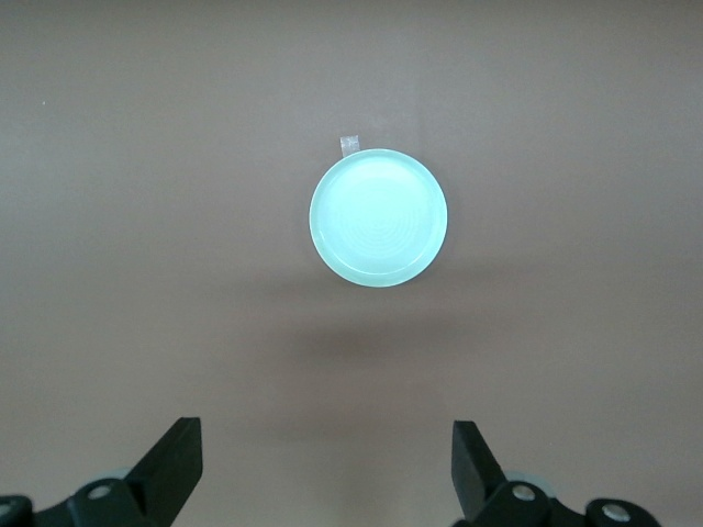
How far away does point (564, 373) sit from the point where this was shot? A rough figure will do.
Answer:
The depth is 61 cm.
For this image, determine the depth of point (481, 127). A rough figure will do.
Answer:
Roughly 56 cm.
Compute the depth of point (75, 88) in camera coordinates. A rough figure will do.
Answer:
About 57 cm.
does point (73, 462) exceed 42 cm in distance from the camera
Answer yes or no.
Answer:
Yes.
